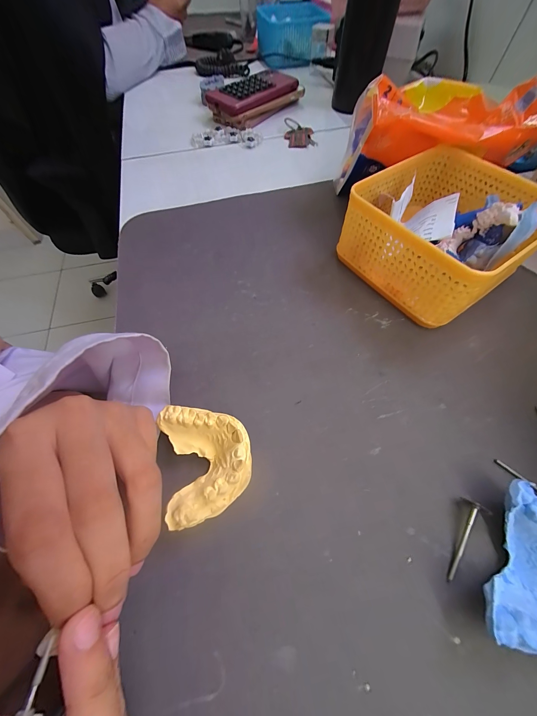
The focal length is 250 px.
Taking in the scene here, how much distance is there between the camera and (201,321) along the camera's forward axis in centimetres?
23.0

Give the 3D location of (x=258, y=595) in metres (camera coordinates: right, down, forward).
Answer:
(-0.006, 0.132, 0.141)

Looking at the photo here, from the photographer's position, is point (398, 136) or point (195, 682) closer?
point (195, 682)

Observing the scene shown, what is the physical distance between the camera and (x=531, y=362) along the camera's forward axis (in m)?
0.20

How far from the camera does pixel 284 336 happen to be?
219 millimetres

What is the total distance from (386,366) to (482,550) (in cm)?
12.3

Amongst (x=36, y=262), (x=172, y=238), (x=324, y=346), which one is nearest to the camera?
(x=324, y=346)

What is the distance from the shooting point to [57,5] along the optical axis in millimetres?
396

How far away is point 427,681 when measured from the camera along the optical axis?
12.4cm

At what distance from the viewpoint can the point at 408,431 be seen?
18.2cm

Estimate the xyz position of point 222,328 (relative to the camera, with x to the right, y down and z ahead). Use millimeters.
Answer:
(-41, -26, 226)

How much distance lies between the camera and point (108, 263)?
1.33 m

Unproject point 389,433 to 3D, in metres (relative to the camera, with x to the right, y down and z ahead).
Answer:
(0.086, 0.054, 0.180)

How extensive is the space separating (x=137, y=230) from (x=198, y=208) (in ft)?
0.25

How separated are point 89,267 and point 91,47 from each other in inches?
44.66

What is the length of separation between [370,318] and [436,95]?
0.23 meters

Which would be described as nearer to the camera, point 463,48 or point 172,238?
point 172,238

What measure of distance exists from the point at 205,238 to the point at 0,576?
1.007 feet

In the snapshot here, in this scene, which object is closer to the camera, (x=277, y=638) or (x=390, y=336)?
(x=277, y=638)

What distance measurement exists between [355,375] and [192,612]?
0.18m

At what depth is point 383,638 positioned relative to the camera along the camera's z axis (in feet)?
0.43

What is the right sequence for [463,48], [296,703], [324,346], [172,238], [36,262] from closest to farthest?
[296,703], [324,346], [172,238], [463,48], [36,262]

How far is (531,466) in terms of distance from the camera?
16.7cm
